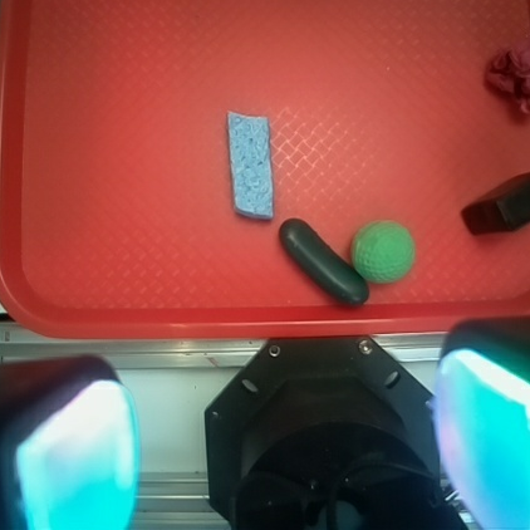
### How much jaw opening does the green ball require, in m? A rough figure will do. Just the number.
0.04

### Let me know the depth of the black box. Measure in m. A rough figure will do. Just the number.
0.25

